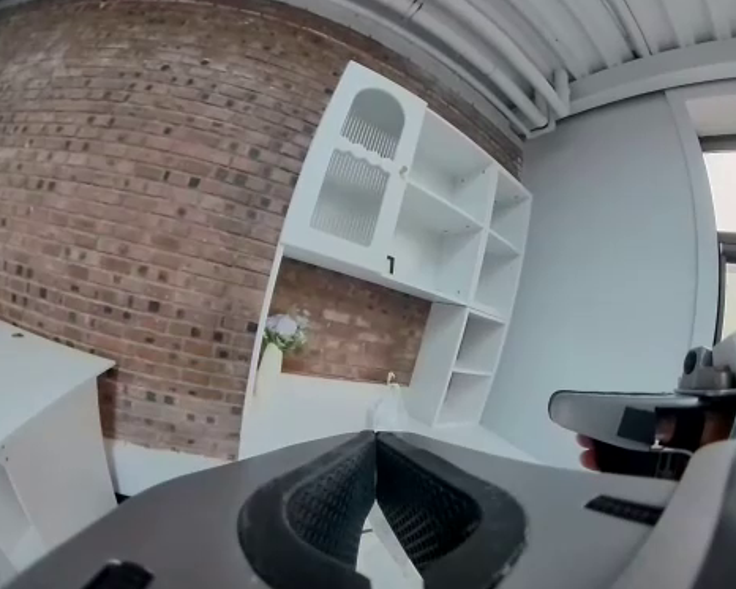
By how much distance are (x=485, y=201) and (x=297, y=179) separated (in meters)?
0.74

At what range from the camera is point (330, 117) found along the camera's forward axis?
586 mm

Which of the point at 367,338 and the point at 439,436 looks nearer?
the point at 439,436

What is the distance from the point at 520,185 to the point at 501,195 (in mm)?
110

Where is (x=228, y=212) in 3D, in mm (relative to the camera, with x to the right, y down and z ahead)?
(-496, -299, 768)

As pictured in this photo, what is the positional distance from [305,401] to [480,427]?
2.516ft

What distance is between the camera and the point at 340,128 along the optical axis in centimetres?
59.7

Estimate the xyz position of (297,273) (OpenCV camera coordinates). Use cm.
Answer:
(-26.5, -7.9, 88.1)

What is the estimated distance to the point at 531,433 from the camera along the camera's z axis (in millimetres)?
956

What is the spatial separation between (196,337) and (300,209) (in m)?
0.60

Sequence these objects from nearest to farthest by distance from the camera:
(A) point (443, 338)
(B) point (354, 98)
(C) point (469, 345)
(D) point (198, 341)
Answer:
(B) point (354, 98)
(D) point (198, 341)
(A) point (443, 338)
(C) point (469, 345)

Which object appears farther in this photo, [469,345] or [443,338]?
[469,345]

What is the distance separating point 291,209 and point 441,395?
810 millimetres

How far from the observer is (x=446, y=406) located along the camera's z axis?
1.07 meters

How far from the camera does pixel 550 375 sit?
97.7cm

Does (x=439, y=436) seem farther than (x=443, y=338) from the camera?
No

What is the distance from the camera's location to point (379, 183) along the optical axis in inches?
26.09

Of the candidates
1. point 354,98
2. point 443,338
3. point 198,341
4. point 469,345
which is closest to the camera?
point 354,98

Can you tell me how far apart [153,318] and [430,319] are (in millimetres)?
1097

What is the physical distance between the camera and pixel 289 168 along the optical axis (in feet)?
2.76

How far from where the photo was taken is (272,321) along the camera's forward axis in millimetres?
726

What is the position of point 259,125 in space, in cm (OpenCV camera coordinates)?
(-41.1, -65.3, 77.6)

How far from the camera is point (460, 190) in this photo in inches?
40.80
